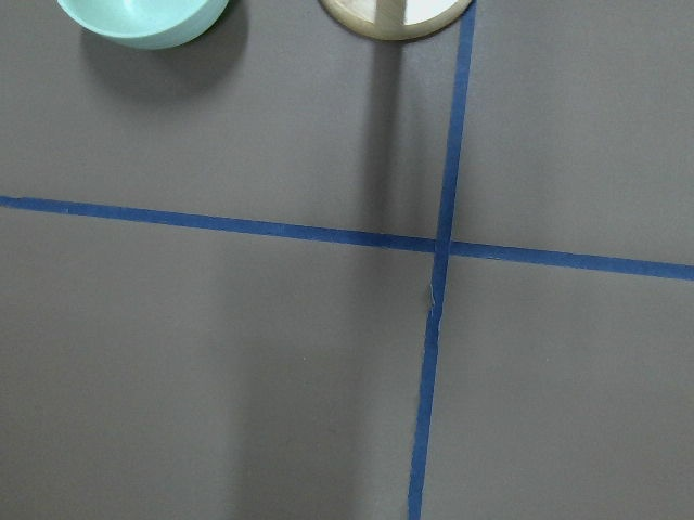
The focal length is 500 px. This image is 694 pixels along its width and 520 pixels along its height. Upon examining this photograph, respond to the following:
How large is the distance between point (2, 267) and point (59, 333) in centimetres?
7.1

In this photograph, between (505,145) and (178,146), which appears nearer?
(505,145)

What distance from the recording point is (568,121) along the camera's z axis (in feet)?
1.164

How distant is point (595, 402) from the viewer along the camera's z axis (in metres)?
0.340

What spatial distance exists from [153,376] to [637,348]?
34.3 cm

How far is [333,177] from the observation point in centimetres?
36.9

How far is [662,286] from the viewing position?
34.1cm

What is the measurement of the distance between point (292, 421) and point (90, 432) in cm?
15.3

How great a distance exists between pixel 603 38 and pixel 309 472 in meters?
0.373

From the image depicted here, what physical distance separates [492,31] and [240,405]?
32.8cm

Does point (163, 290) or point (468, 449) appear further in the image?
point (163, 290)

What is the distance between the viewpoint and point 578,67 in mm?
356

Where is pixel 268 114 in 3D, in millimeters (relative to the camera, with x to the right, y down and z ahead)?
(-60, -109, 377)

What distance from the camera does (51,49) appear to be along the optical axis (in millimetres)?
399

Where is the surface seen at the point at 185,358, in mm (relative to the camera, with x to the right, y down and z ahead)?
(-120, 74, 371)

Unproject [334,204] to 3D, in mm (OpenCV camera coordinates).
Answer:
(-10, -40, 368)

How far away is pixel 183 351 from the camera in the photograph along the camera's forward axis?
371 mm

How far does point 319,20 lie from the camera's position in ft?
1.242

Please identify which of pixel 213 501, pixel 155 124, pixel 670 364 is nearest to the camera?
pixel 670 364

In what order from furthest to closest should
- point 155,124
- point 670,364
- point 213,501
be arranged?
1. point 155,124
2. point 213,501
3. point 670,364

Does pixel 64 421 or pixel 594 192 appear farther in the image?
pixel 64 421

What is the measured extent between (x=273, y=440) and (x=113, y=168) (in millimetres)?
239

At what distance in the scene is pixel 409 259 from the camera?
35.9 centimetres
